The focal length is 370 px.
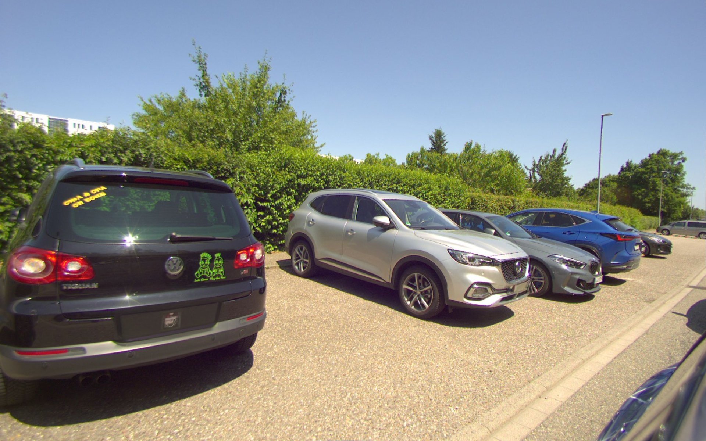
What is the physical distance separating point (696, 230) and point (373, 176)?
44.9 meters

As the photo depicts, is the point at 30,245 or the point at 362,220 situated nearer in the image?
the point at 30,245

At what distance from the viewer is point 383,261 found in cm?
534

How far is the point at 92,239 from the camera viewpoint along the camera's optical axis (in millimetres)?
2212

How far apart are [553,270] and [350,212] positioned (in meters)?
3.68

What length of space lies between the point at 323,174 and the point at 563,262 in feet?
19.2

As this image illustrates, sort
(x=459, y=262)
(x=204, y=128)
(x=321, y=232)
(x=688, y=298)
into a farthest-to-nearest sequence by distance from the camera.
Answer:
(x=204, y=128), (x=688, y=298), (x=321, y=232), (x=459, y=262)

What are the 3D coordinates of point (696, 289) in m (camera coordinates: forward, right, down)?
(8.49, 8.09, 1.63)

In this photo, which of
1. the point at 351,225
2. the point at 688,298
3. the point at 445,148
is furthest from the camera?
the point at 445,148

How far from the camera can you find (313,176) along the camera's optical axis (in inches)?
372

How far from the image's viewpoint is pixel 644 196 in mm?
68350

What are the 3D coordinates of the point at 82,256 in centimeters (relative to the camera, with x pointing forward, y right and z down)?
(220, -160, 23)

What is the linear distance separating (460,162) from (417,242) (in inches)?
608

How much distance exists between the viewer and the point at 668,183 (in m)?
67.9

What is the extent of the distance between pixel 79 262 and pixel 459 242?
394 centimetres

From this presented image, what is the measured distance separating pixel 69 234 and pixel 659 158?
293 feet

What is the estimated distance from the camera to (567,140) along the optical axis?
27.8m

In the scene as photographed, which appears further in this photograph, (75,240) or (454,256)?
(454,256)

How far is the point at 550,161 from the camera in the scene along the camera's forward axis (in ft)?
95.6

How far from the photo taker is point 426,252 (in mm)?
4781

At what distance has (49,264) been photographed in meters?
2.17

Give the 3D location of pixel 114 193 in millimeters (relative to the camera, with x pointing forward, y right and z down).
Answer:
(2439, -1564, -144)

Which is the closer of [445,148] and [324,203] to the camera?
[324,203]
